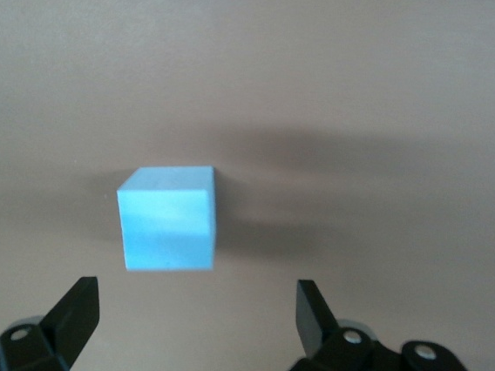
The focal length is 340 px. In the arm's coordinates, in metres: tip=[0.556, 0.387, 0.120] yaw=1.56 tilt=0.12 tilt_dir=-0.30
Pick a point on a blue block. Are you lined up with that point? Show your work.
Blue block: at (165, 201)
Spot straight below the gripper: (208, 233)
Error right in the image ~ -0.027 m
Error up in the image ~ 0.023 m
Image right, in the arm's axes = (cos(yaw), sin(yaw)) = (cos(1.56), sin(1.56)) = (0.011, 1.000)
Image up, in the arm's axes = (-sin(yaw), cos(yaw)) = (-1.000, 0.011)
Move = error right * image right + error up * image up = -0.027 * (0.011, 1.000) + 0.023 * (-1.000, 0.011) = (-0.023, -0.027) m
Goal = tip + move = (0.556, 0.387) + (-0.023, -0.027) = (0.533, 0.360) m
Distance to move = sqrt((-0.023)**2 + (-0.027)**2) = 0.035 m
Lined up (within 0.02 m)? 0.035 >= 0.02, so no
